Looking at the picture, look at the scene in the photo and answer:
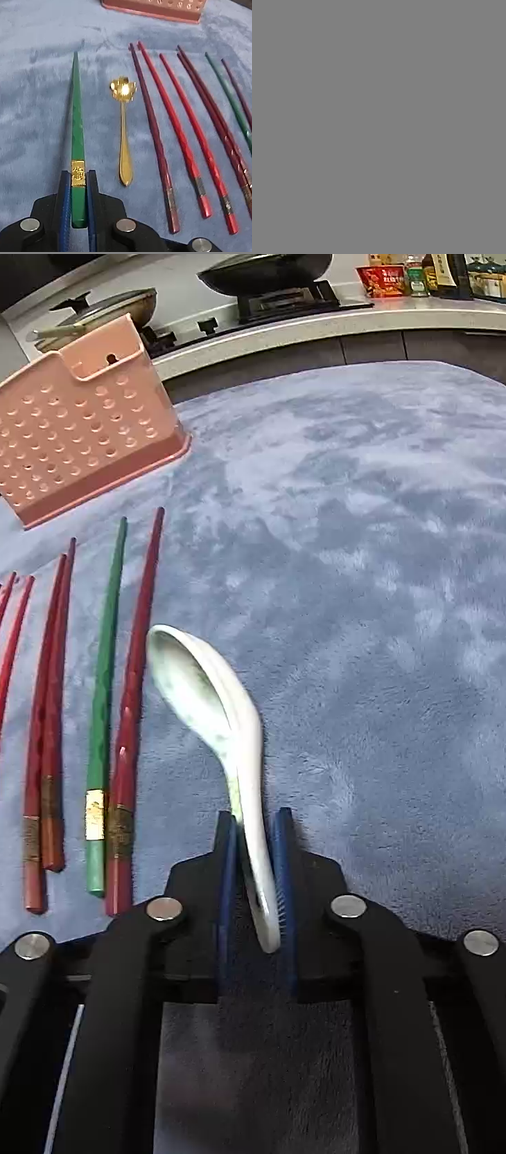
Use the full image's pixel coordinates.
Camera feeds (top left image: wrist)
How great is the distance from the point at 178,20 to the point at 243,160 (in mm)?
273

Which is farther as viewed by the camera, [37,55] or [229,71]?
[229,71]

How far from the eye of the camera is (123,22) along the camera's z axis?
35.7 centimetres

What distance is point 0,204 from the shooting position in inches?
6.56

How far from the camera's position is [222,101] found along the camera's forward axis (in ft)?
0.993

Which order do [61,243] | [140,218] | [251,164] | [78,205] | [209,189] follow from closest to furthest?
[61,243], [78,205], [140,218], [209,189], [251,164]

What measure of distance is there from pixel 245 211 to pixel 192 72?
0.188 metres

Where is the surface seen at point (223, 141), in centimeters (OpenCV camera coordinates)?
(11.2, 1.8, 26.3)

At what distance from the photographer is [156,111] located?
0.866 feet

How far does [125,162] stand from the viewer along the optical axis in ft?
0.715

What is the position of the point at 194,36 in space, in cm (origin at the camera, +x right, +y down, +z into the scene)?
(12.1, -14.7, 38.4)

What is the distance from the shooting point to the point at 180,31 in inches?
15.03

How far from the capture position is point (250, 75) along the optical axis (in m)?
0.354

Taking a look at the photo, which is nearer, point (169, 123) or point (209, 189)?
point (209, 189)

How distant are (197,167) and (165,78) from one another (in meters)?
0.122

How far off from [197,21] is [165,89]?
8.65 inches

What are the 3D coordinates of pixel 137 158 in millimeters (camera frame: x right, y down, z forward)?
(11, 30, 225)

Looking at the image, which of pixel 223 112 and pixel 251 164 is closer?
pixel 251 164

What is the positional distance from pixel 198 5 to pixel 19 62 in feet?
1.057

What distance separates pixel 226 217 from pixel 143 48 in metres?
0.233

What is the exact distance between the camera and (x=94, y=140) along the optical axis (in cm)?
22.4

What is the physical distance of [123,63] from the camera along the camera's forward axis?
296 millimetres

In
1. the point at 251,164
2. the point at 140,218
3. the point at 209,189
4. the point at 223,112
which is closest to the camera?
the point at 140,218
